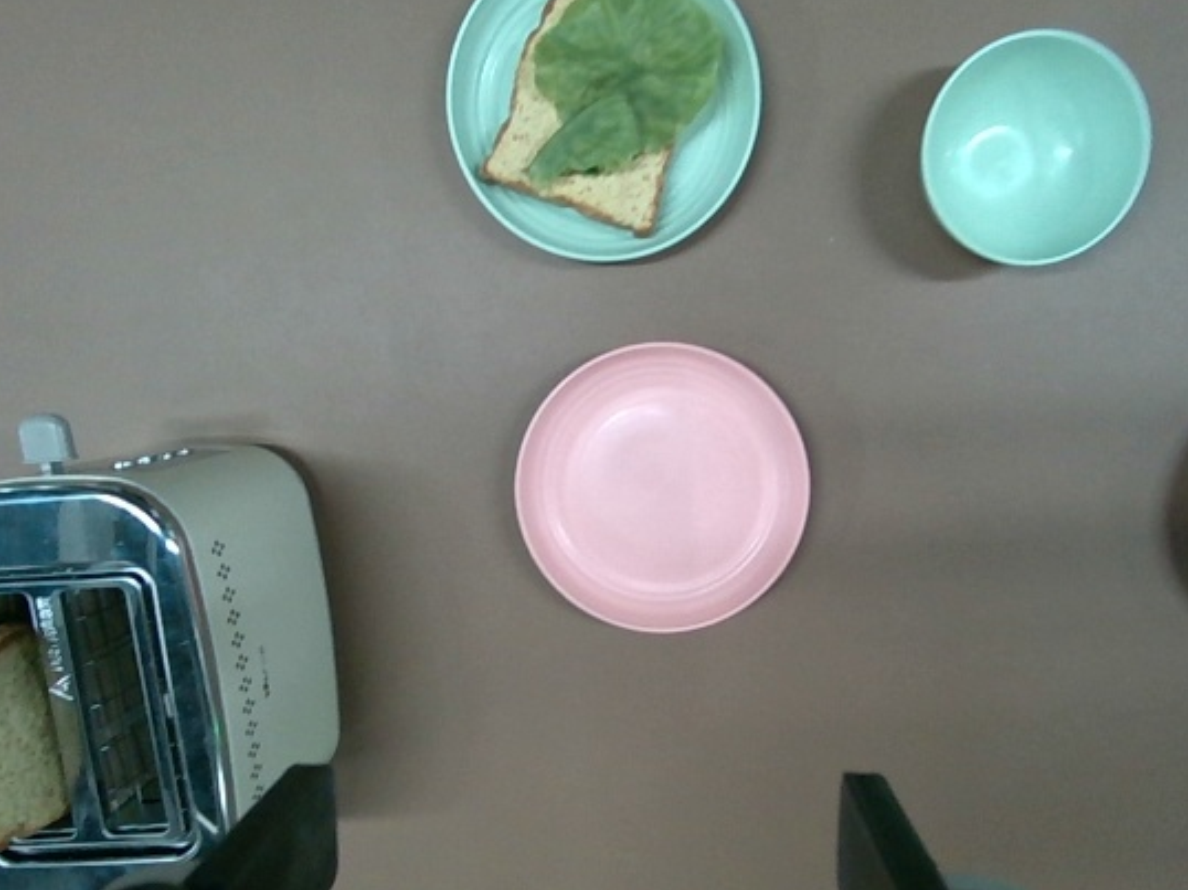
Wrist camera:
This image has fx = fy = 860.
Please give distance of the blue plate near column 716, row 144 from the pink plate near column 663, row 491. about 233 mm
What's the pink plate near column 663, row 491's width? about 202 mm
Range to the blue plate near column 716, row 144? about 557 mm
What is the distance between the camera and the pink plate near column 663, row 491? about 603 mm
